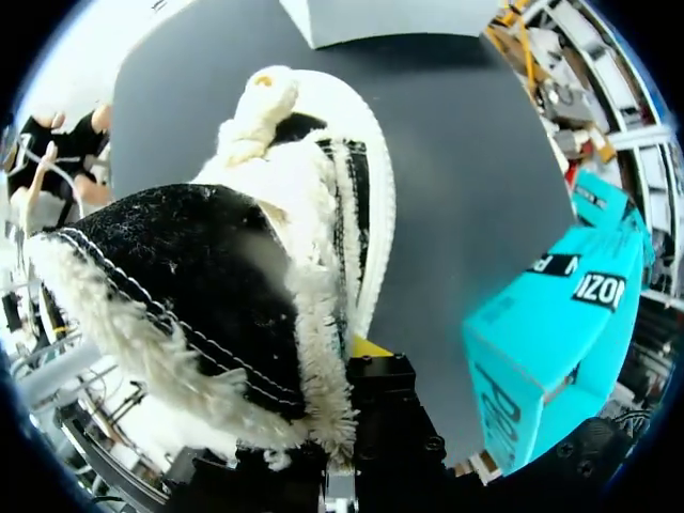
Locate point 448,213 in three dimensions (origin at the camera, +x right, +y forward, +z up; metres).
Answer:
(0.115, 0.226, 0.044)

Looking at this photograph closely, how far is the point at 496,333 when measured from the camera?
0.180m

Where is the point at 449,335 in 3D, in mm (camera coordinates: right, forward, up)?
(130, 241, -99)

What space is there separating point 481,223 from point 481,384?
207mm

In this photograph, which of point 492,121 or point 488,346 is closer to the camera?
point 488,346

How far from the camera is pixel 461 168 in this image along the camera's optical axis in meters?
0.220

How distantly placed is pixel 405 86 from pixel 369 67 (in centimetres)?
4.9

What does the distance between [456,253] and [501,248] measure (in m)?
0.070

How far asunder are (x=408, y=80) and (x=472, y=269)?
0.788 feet

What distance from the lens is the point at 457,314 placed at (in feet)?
0.783

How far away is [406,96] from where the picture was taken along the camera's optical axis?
0.210 meters

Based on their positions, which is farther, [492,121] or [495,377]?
[492,121]

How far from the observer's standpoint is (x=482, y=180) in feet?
0.728

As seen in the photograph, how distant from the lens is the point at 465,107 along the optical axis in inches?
8.30

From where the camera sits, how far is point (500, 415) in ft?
0.572

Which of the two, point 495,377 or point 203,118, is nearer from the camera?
point 495,377

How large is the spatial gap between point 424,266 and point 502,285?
0.396ft

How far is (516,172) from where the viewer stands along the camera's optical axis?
22.1cm

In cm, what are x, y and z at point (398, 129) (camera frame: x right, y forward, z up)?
(6.0, 21.5, 13.4)

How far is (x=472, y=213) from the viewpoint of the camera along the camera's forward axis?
0.741 ft

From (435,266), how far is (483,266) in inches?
2.65
